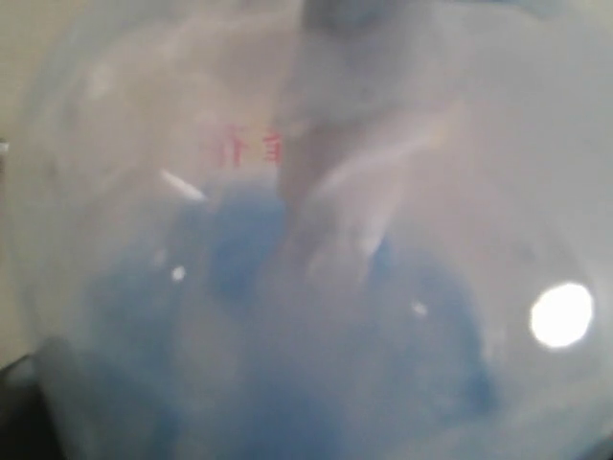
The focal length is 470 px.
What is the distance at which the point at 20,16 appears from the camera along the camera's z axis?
34.0 centimetres

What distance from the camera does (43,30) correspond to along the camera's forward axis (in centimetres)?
33.9

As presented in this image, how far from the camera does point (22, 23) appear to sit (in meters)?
0.336

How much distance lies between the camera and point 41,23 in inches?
13.51
